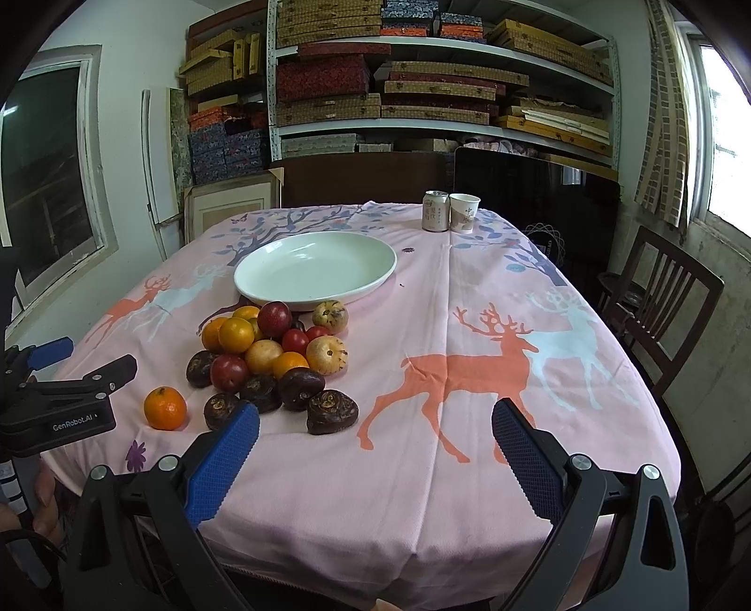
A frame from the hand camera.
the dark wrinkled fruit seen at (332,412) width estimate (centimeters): 4
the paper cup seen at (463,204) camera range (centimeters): 59
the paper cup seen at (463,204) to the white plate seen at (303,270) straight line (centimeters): 38
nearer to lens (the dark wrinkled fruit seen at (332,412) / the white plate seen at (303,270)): dark wrinkled fruit
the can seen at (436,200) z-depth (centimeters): 60
